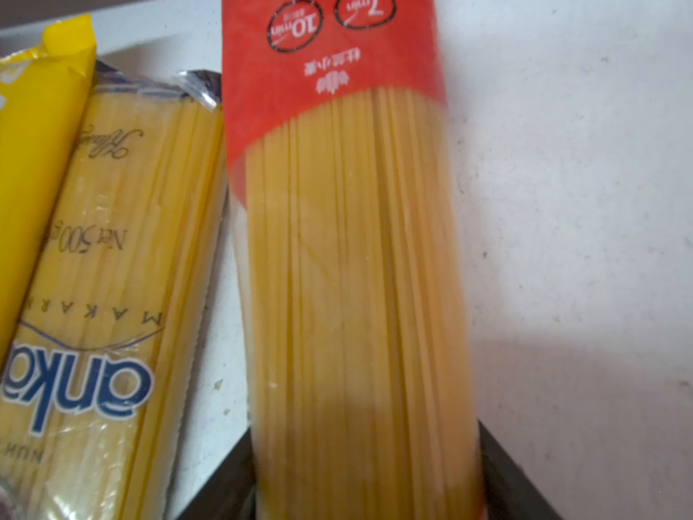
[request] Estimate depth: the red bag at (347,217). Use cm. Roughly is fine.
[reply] 8
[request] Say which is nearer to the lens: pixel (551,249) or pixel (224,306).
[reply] pixel (551,249)
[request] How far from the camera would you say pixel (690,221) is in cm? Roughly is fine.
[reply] 10
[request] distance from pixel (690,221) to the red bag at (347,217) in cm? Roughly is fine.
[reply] 11
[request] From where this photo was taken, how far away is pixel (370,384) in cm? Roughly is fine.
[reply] 7
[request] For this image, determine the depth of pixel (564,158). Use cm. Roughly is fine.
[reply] 11
